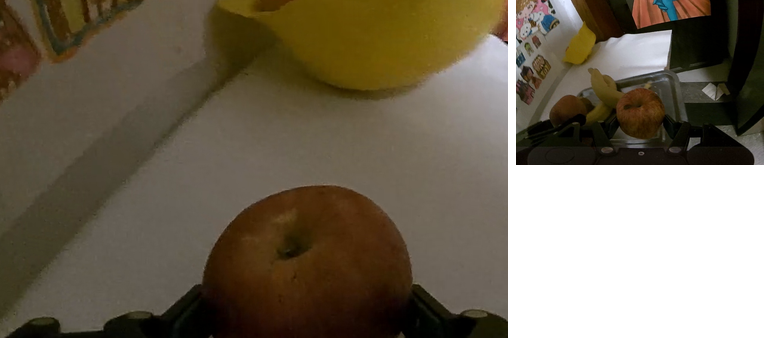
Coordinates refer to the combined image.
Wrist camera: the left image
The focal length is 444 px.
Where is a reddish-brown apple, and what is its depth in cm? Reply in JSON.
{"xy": [307, 284], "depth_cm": 11.6}
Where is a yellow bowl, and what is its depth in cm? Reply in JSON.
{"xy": [392, 13], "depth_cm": 22.8}
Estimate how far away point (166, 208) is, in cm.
21.8
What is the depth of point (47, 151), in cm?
17.6
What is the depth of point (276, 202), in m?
0.138
